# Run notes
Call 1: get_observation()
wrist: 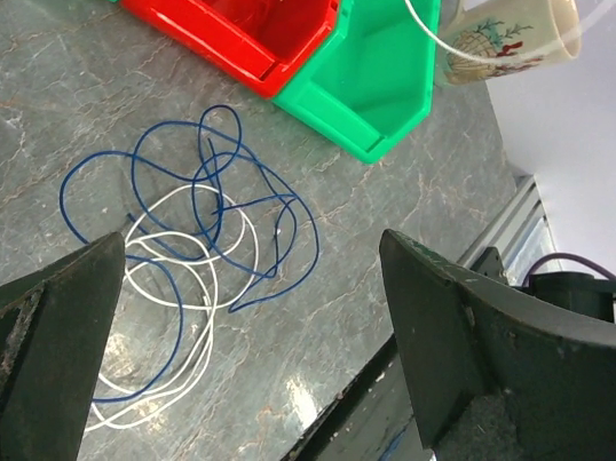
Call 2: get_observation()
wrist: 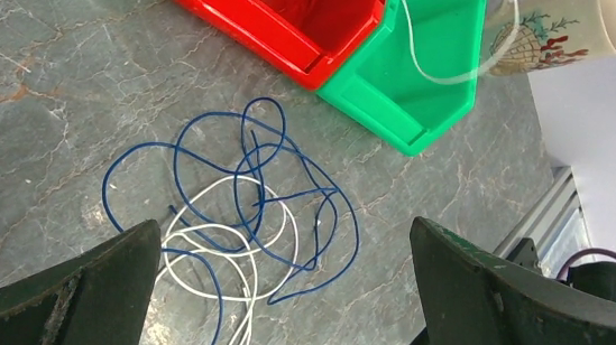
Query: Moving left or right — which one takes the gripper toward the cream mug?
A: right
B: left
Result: A
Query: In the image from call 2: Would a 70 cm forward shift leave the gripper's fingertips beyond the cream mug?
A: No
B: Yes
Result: B
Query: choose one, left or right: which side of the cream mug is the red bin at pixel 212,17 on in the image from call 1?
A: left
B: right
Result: A
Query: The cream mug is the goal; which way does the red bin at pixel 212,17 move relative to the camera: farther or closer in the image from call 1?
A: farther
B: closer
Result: A
